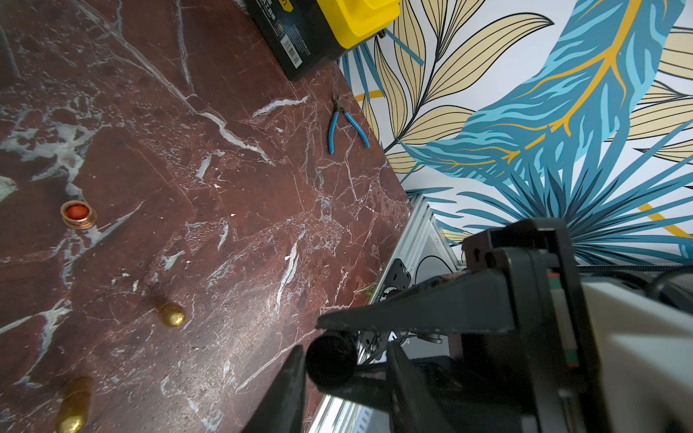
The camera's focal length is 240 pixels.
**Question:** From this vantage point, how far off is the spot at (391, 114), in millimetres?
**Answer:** 598

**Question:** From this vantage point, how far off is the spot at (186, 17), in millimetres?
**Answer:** 321

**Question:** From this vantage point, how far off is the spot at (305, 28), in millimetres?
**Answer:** 349

